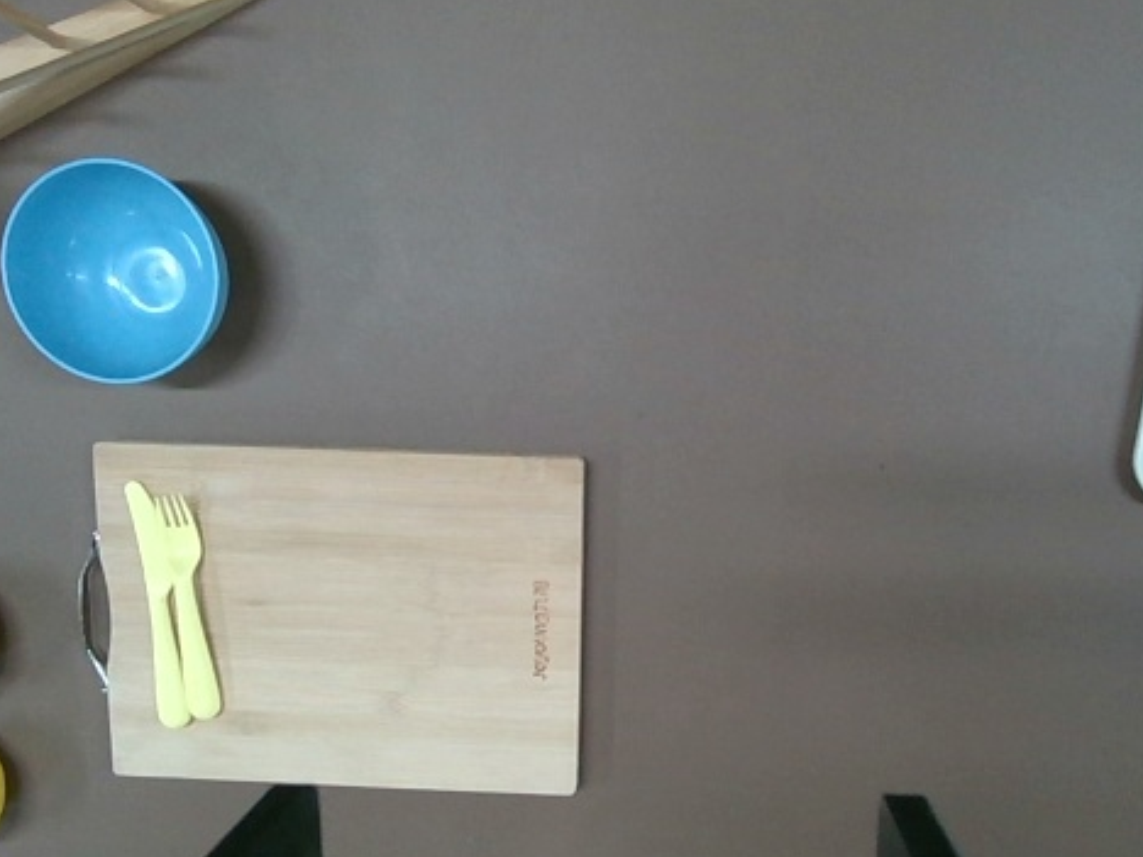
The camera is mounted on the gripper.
Operator: Can I get the width of the cutting board at (389,594)? Roughly is fine. Tell me briefly.
Robot: Around 324 mm across.
